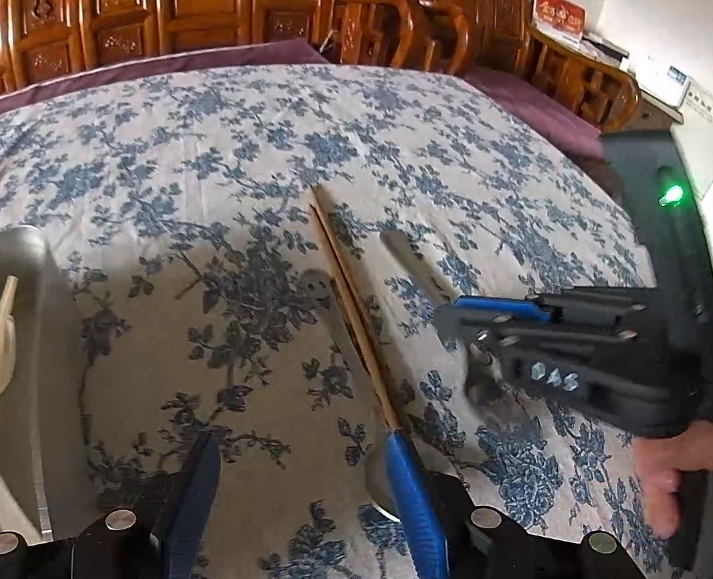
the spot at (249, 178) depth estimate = 31.5 cm.
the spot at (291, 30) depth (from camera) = 104.0 cm.
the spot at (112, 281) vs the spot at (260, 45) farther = The spot at (260, 45).
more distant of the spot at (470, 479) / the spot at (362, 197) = The spot at (362, 197).
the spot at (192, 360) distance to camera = 19.5 cm.
